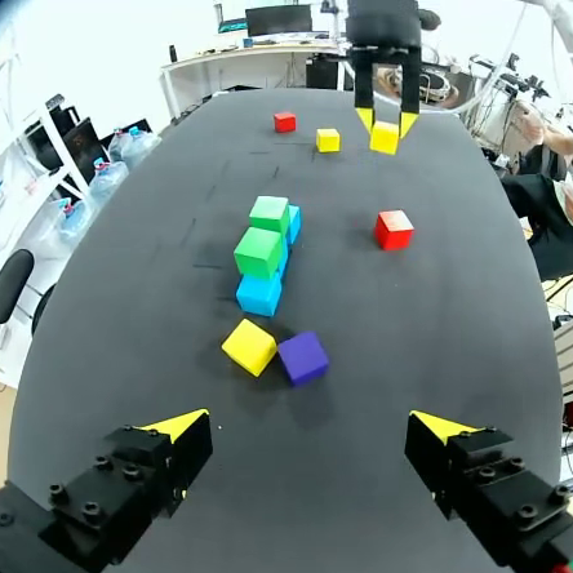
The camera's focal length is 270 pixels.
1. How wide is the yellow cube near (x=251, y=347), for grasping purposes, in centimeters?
About 3.5 cm across.
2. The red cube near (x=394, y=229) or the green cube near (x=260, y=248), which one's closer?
That's the green cube.
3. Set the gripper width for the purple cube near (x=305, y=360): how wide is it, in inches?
Looks like 1.2 in.
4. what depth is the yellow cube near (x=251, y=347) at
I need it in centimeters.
Estimated at 20.2 cm.
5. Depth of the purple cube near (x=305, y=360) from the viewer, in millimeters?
The purple cube near (x=305, y=360) sits about 198 mm away.
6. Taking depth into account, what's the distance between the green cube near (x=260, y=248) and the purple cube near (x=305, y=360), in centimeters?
My estimate is 9.4 cm.
